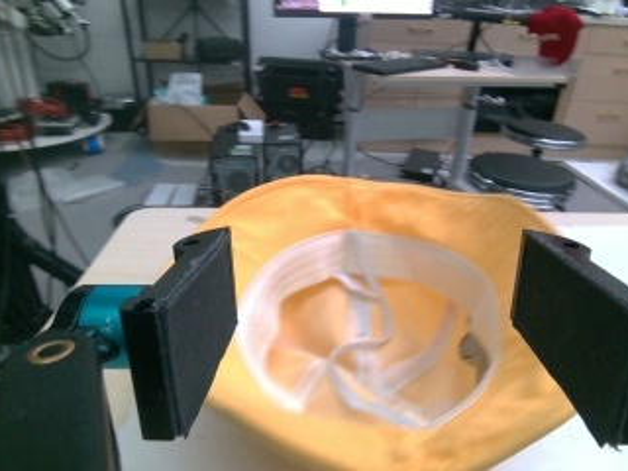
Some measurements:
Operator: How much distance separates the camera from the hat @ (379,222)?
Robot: roughly 31.0 cm
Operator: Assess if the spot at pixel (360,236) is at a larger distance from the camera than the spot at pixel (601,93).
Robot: no
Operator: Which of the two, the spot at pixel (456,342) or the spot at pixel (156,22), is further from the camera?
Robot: the spot at pixel (156,22)
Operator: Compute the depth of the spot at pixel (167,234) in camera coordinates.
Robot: roughly 45.2 cm
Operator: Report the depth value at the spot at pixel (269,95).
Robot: roughly 276.8 cm
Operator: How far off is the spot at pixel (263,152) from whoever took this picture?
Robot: roughly 162.4 cm
